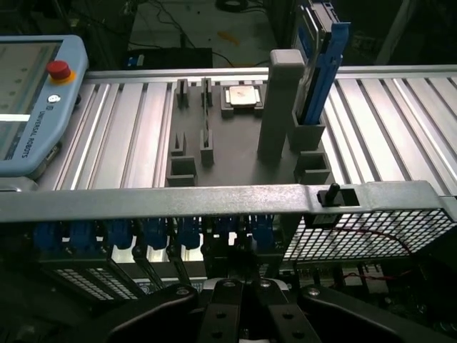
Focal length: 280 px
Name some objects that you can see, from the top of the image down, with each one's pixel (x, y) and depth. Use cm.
1. square CPU chip: [239, 96], 41.2 cm
2. metal server chassis: [383, 123], 41.2 cm

